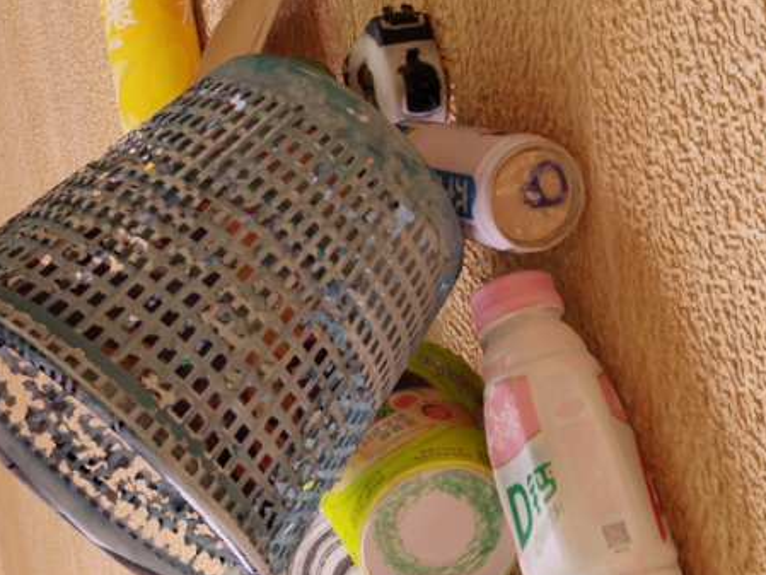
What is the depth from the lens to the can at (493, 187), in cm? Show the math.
Edge pixels: (412, 145), (578, 167)
Physical size parallel to the image plane: about 8.0 cm
Size in pixels = sqrt((578 - 412)^2 + (167 - 145)^2) = 167 px
Focal length: about 1570 px
Depth = focal length * physical size / size in pixels = 1570 * 8.0 / 167 = 75.2 cm
